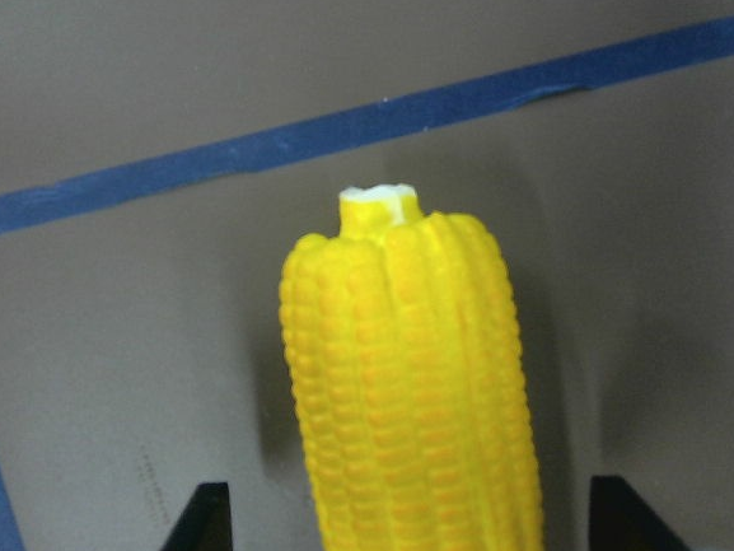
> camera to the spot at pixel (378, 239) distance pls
roughly 0.119 m
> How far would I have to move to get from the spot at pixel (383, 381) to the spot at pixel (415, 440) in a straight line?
roughly 0.014 m
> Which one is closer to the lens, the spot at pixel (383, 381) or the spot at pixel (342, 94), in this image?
the spot at pixel (383, 381)
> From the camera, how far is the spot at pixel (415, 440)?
roughly 0.116 m
